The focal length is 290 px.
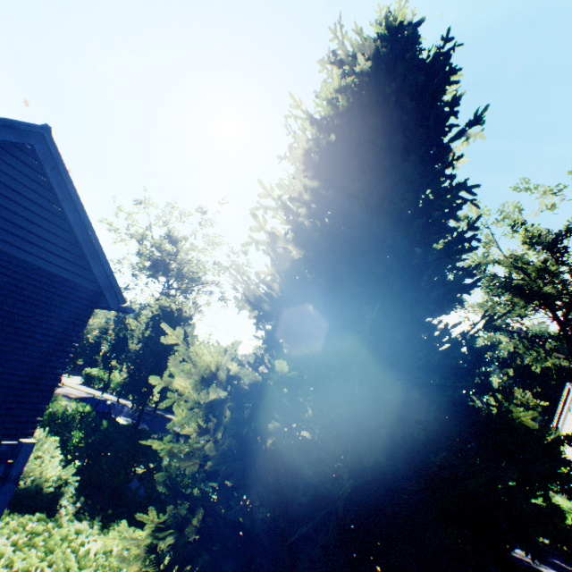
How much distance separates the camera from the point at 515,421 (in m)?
4.75

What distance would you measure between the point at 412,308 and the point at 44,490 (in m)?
7.26

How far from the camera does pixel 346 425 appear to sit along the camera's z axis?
3488 mm

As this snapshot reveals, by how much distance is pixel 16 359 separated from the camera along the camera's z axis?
541 cm

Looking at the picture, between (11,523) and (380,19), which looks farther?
(380,19)

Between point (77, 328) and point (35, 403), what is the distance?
159cm

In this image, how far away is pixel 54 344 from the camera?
596 centimetres

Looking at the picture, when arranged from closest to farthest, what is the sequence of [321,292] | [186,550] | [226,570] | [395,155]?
[186,550], [226,570], [321,292], [395,155]

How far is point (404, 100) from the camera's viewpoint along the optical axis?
620 cm

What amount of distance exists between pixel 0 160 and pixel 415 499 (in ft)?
26.9

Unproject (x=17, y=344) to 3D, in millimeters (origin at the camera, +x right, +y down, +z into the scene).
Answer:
(-5077, 1107, 5406)

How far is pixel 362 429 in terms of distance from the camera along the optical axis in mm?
3994

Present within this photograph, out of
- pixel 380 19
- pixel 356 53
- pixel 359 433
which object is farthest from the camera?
pixel 380 19

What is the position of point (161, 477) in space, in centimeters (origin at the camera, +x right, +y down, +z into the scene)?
(-169, 261, 389)

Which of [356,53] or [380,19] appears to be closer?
[356,53]

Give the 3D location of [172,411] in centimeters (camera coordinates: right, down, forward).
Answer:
(-1071, 1180, 2688)

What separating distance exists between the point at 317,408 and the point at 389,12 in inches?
410

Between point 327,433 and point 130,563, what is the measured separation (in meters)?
3.26

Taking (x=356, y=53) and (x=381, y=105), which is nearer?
(x=381, y=105)

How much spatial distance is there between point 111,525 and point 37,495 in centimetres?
170

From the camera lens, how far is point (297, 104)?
7332 millimetres

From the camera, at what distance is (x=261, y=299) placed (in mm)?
5387

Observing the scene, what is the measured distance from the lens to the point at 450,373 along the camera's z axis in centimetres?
310
